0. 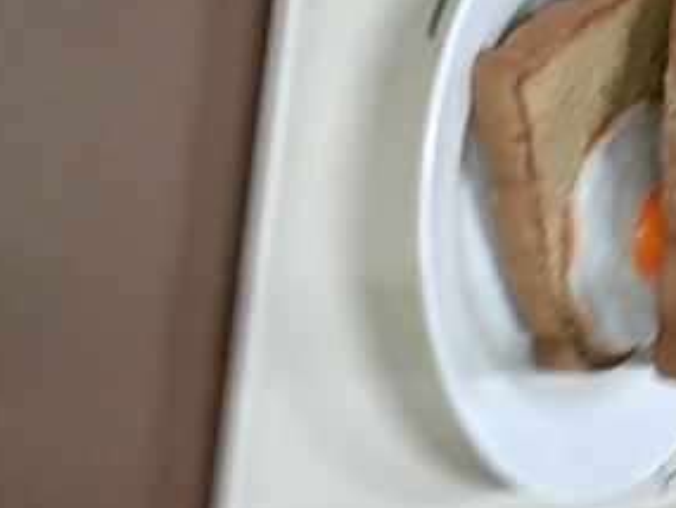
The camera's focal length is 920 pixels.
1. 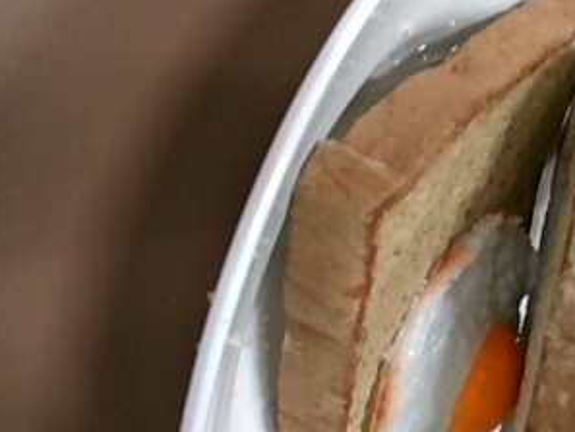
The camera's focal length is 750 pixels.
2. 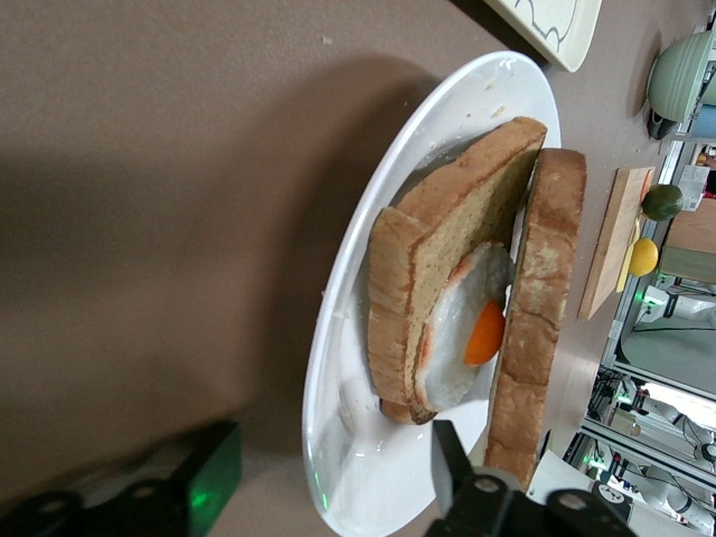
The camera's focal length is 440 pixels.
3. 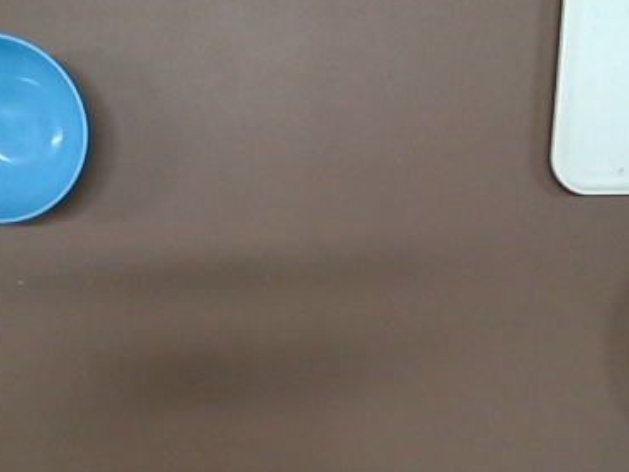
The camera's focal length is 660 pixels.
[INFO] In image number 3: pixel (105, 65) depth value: 507 mm
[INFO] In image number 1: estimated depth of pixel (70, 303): 125 mm
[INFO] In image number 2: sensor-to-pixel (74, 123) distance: 88 mm
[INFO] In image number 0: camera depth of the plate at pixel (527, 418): 335 mm
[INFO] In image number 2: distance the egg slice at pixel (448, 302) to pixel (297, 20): 109 mm
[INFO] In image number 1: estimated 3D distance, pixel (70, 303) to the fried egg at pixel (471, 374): 98 mm
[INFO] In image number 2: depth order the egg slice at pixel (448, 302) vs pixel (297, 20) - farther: the egg slice at pixel (448, 302)
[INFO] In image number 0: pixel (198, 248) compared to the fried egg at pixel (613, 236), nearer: pixel (198, 248)
